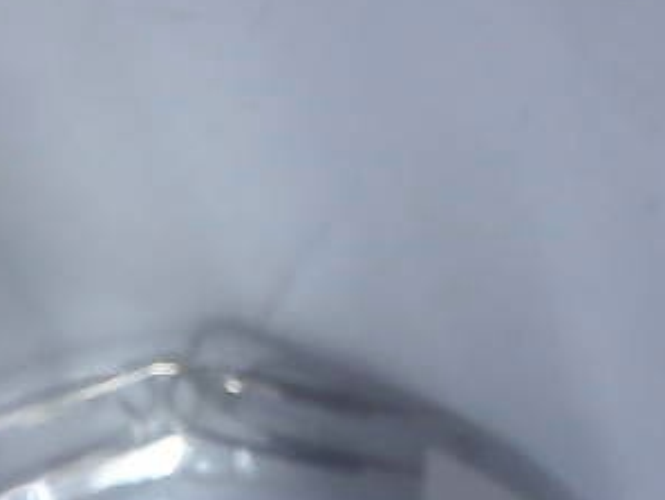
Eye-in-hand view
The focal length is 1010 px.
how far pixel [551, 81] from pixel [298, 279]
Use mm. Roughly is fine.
23 mm.
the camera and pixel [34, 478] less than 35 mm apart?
No.
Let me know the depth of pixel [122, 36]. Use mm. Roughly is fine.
74 mm.
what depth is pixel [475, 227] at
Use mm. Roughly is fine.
75 mm.
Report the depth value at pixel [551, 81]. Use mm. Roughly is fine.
71 mm.
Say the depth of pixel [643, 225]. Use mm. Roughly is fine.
73 mm.
